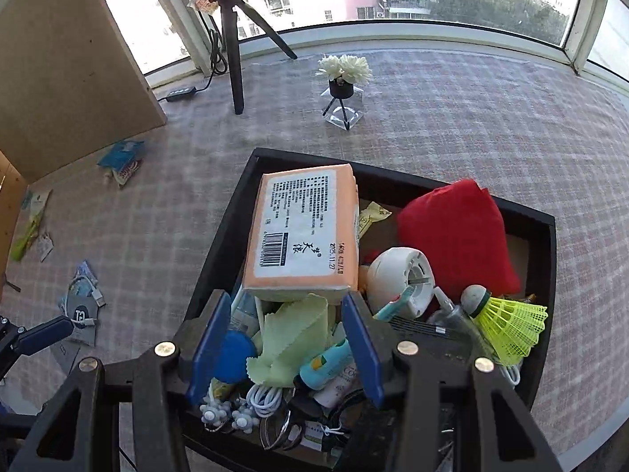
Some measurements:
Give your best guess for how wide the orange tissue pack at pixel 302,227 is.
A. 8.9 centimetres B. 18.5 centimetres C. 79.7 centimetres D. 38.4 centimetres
A
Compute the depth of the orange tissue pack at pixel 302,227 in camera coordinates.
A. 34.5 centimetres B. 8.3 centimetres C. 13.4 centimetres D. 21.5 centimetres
D
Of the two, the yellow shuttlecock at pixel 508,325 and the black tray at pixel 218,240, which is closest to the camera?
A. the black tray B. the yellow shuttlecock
B
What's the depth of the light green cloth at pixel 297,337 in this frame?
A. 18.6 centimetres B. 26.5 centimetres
A
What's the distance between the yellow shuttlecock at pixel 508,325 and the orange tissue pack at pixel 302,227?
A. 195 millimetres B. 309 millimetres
A
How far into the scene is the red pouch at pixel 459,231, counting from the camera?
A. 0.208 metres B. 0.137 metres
A
